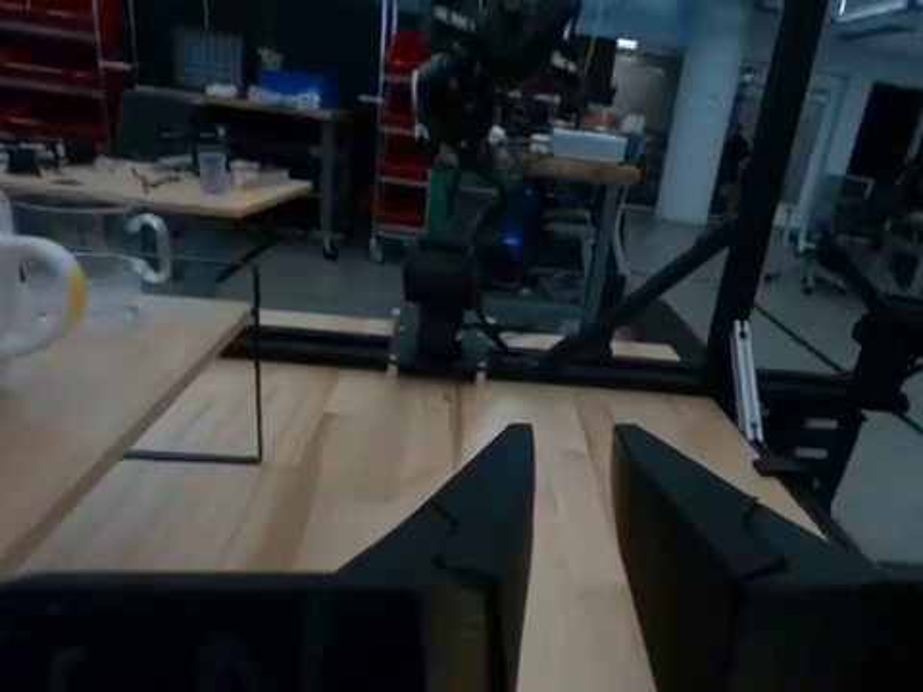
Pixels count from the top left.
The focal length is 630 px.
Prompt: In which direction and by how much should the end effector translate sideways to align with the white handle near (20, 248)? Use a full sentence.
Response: Centering the tool tip on the white handle near (20, 248) calls for a sideways translation of 258 mm to the left.

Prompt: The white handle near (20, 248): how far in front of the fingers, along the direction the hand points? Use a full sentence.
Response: The forward offset of the white handle near (20, 248) from the gripper's fingertips along the gripper's axis is 201 mm.

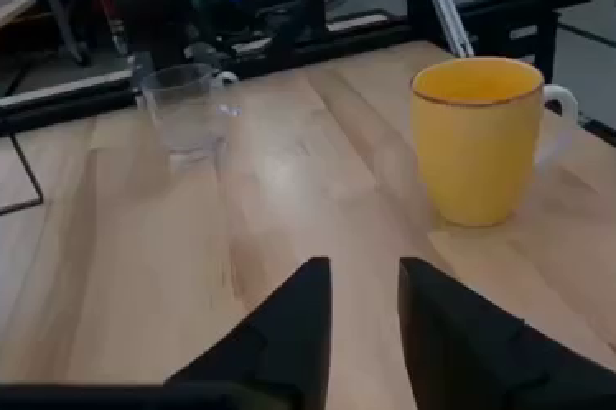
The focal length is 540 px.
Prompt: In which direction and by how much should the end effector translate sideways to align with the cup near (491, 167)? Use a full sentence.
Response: Centering the tool tip on the cup near (491, 167) calls for a sideways translation of 100 mm to the right.

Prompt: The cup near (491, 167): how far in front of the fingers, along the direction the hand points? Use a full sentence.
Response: The forward offset of the cup near (491, 167) from the gripper's fingertips along the gripper's axis is 245 mm.

